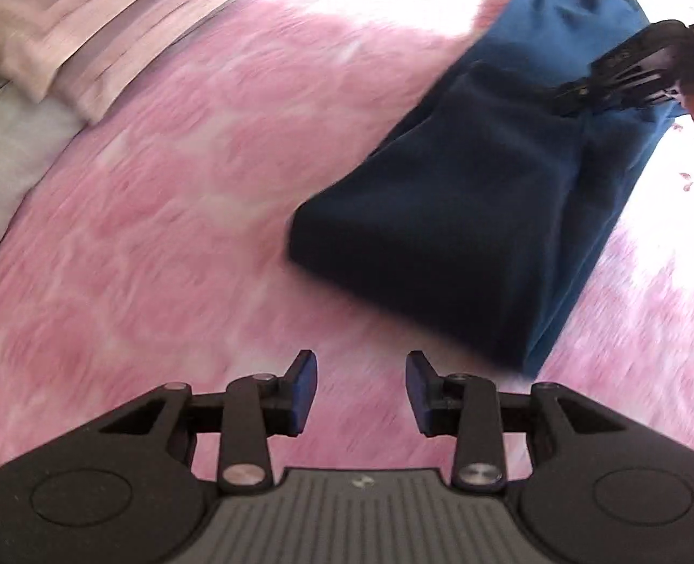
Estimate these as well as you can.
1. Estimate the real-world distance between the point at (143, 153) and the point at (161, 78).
about 157 millimetres
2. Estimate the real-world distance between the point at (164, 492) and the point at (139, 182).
about 385 millimetres
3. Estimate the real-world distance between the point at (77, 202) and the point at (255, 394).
about 415 millimetres
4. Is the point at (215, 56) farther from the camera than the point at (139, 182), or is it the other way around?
the point at (215, 56)
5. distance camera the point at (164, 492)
about 56 millimetres
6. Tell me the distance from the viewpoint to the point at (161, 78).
about 458 millimetres
